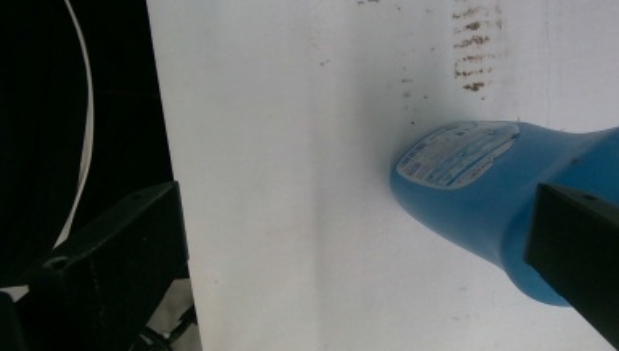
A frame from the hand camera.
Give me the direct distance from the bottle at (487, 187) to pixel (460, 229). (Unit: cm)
Estimated: 2.8 cm.
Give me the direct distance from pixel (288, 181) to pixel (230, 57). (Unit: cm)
Estimated: 10.1 cm.
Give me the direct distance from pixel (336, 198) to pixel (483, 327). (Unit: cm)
Estimated: 17.6 cm.
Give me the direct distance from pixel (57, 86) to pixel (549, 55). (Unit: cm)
Estimated: 41.1 cm.
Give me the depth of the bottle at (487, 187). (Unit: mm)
It's 164 mm away.
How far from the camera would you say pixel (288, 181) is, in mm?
I'd estimate 272 mm.
